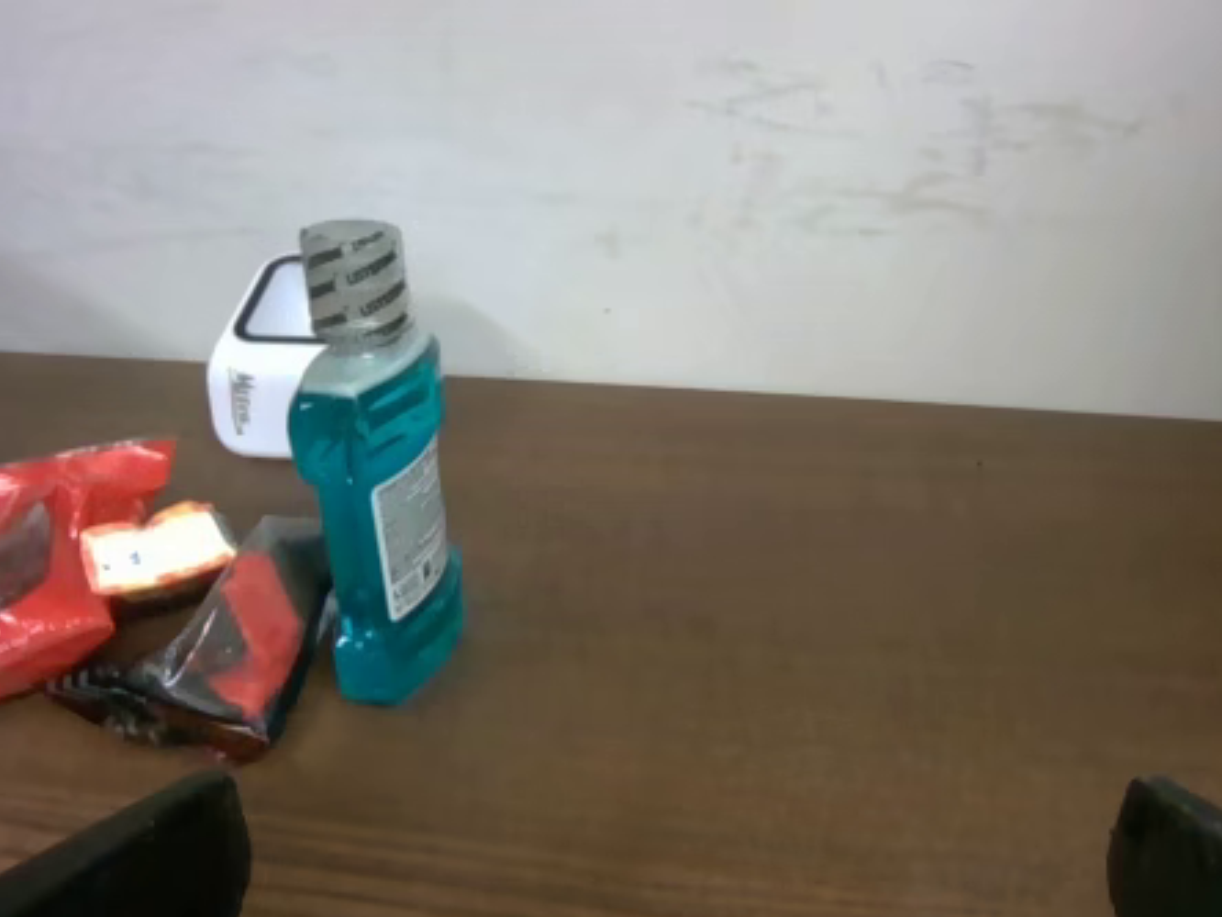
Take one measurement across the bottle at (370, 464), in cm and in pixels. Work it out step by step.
Actual span ≈ 17.5 cm
Endpoints: (347, 222), (394, 699)
Apparent span = sqrt((394 - 347)^2 + (699 - 222)^2) = 479 px
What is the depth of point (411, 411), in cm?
30.5
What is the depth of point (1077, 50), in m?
0.51
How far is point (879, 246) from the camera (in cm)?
57.6
